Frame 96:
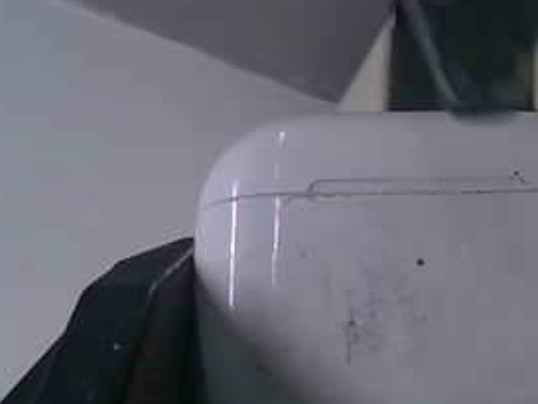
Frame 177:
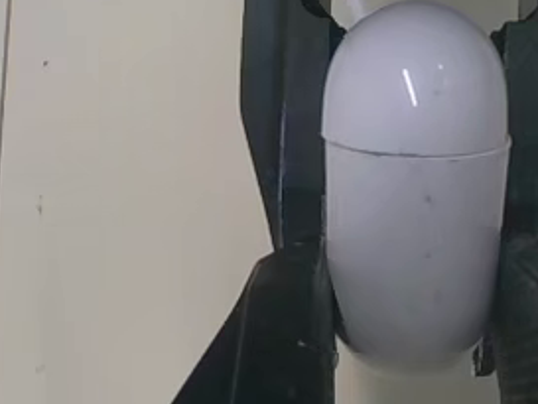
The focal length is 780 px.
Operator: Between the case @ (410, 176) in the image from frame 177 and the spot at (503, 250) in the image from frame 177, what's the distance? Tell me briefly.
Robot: My estimate is 0.017 meters.
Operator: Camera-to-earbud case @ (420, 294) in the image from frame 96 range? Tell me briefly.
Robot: The depth is 0.082 meters.
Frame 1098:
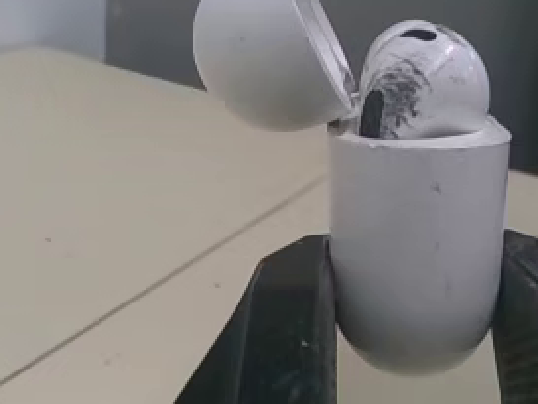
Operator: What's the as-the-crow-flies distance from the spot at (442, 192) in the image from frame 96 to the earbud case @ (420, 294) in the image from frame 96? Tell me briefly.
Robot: About 0.012 meters, straight-line.
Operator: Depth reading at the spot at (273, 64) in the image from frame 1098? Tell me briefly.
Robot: Close to 0.080 meters.
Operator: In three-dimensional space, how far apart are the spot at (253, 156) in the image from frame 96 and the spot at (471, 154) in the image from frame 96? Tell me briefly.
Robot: It's about 0.025 meters.
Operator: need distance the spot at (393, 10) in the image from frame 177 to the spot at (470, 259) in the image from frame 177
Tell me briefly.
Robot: Approximately 0.030 meters.
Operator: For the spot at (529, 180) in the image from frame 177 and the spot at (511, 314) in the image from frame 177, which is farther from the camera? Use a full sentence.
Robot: The spot at (529, 180) in the image from frame 177 lies farther out.
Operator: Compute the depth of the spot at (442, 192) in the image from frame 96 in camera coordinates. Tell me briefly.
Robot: Estimated at 0.085 meters.
